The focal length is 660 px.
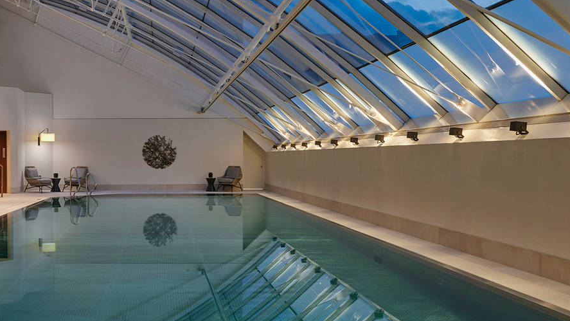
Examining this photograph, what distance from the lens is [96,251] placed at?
25.9ft

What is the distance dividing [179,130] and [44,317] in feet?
58.2

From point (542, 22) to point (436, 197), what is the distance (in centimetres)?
348

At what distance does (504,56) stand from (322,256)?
2.94 meters

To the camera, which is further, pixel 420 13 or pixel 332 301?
pixel 420 13

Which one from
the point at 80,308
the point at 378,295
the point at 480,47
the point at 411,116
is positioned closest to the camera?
the point at 80,308

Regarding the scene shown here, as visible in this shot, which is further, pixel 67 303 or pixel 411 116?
pixel 411 116

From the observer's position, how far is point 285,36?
10548 mm

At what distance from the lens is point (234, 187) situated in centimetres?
2239

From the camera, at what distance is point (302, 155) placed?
1744 cm

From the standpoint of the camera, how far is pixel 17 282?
5798 millimetres

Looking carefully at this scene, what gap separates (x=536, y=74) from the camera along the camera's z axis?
23.3 feet

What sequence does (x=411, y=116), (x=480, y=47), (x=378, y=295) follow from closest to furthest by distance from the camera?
(x=378, y=295), (x=480, y=47), (x=411, y=116)

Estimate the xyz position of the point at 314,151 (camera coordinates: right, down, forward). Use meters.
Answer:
(0.63, -0.22, 16.02)

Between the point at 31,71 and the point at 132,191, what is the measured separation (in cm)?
528

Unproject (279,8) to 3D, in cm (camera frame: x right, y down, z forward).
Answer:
(-9, -198, 866)

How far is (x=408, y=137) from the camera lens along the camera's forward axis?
34.3ft

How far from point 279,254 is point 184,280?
2092mm

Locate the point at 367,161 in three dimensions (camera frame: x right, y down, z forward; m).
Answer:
(1.40, 0.01, 12.22)

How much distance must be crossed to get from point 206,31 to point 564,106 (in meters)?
7.57

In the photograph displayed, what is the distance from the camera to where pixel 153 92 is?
21799mm

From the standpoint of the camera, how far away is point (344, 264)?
7.54 m

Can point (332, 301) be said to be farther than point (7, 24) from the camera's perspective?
No
